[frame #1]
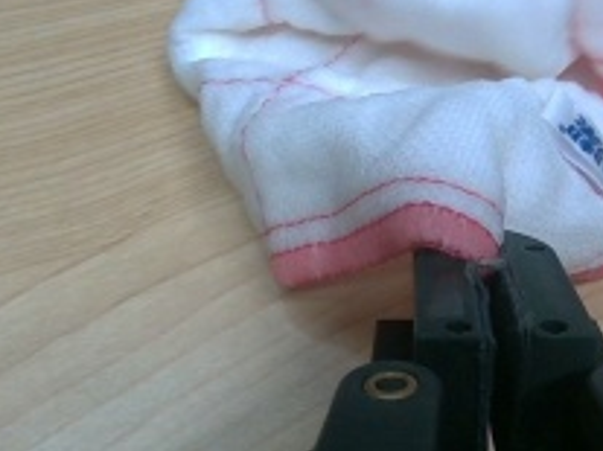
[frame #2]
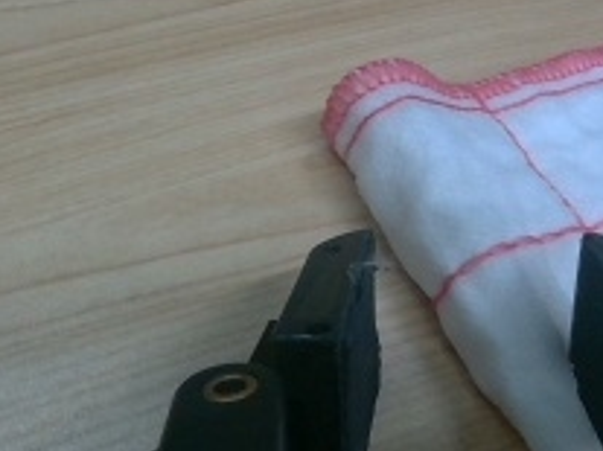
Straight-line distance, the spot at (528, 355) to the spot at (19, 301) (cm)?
About 8.7 cm.
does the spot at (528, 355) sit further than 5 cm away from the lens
Yes.
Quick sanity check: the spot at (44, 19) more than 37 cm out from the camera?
No.
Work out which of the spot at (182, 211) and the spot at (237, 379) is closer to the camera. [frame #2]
The spot at (237, 379).
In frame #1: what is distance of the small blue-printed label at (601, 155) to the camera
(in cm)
About 11.5 cm.
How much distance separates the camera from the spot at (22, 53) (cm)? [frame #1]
About 17.7 cm.
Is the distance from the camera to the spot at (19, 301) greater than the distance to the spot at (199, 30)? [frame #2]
No.
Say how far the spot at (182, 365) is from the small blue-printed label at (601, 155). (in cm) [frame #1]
About 9.0 cm.
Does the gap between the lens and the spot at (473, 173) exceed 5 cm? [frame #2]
Yes.
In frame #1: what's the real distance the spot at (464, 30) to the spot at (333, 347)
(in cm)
About 7.8 cm.
